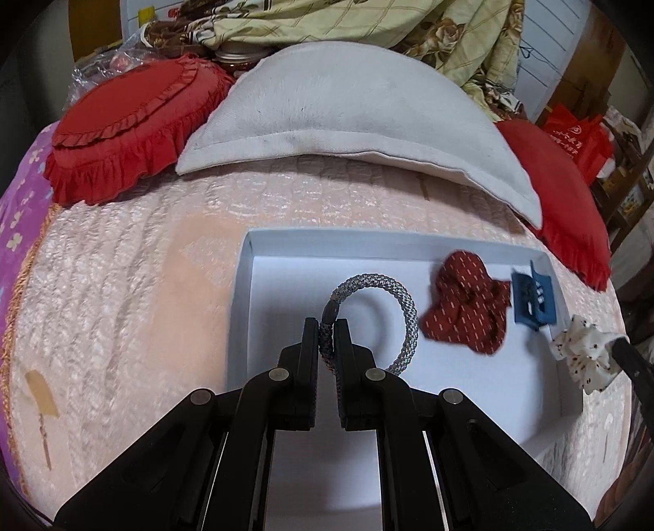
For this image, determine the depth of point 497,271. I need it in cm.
22.8 cm or so.
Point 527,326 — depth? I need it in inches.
7.9 in or so.
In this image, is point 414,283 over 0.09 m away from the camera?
yes
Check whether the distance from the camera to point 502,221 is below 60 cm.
yes
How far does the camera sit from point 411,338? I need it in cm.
That's 12.4 cm.
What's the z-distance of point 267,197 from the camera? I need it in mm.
It's roughly 226 mm from the lens.
